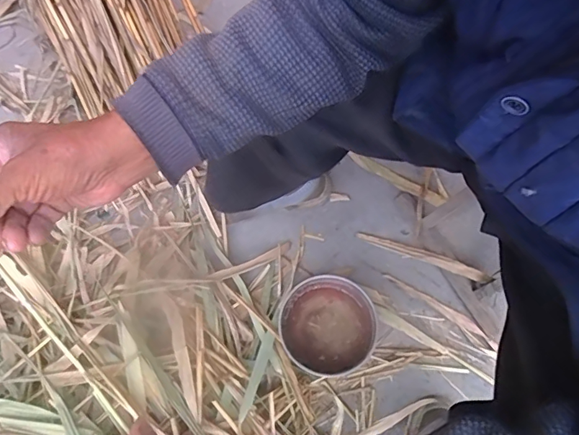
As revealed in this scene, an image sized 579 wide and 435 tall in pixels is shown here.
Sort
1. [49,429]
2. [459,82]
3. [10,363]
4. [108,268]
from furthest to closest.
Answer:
1. [108,268]
2. [10,363]
3. [49,429]
4. [459,82]

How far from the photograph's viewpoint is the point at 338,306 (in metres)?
0.79

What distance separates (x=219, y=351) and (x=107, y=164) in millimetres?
487

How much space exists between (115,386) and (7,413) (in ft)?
0.46

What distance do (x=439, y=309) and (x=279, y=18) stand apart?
24.93 inches

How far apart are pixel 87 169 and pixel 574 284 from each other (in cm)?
38.1

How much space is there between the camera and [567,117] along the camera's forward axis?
9.08 inches

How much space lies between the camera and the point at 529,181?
26.6 centimetres

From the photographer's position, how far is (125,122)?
0.31 metres

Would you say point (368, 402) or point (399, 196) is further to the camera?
point (399, 196)

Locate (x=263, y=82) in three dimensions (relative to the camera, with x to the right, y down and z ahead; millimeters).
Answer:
(-20, -103, 338)

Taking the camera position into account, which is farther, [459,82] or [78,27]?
[78,27]

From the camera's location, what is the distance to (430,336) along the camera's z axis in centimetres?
79.5

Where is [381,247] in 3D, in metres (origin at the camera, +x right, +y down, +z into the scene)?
(0.175, 0.057, 0.849)

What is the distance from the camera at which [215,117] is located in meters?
0.33

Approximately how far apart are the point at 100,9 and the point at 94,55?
0.07 meters

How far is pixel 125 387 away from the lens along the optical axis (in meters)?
0.65

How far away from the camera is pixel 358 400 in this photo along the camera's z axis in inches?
29.61

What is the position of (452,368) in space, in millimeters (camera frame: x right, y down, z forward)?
(282, 262, 778)

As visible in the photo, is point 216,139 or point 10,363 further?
point 10,363

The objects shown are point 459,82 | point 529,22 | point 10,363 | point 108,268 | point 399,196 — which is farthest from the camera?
point 399,196

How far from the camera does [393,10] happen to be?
1.080ft

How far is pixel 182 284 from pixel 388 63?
512mm
